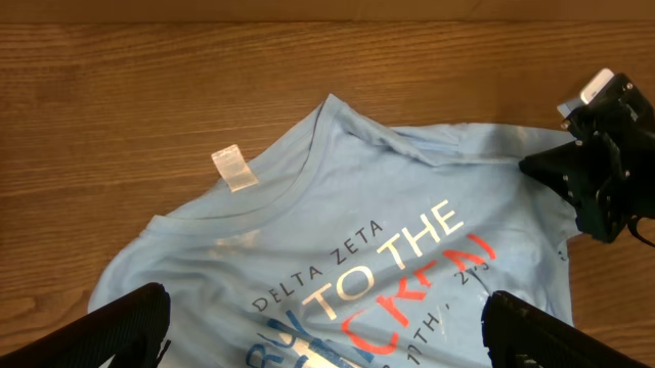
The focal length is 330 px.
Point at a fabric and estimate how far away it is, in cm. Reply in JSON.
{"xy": [333, 267], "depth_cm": 31.9}
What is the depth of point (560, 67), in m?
0.422
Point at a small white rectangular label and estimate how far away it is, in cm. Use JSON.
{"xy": [230, 164], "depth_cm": 32.4}
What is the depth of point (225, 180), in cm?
31.9
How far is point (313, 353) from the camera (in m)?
0.295
